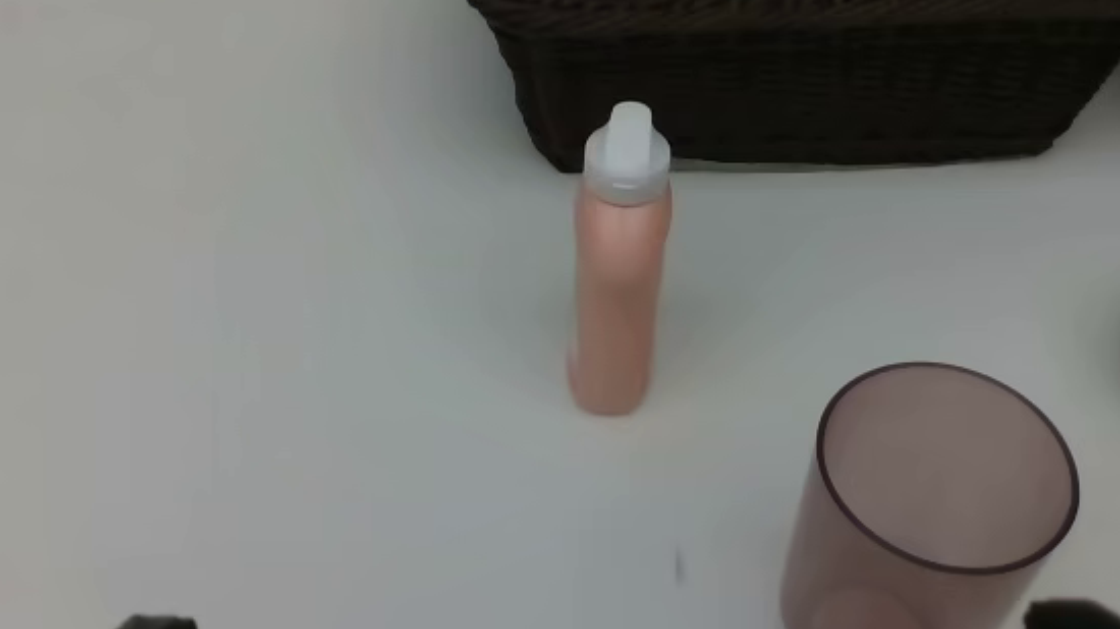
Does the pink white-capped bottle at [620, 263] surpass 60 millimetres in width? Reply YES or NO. NO
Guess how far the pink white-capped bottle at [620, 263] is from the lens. 41.0 centimetres
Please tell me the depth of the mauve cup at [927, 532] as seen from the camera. 40.1 centimetres
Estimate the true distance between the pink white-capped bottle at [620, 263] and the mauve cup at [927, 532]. 13.2 centimetres
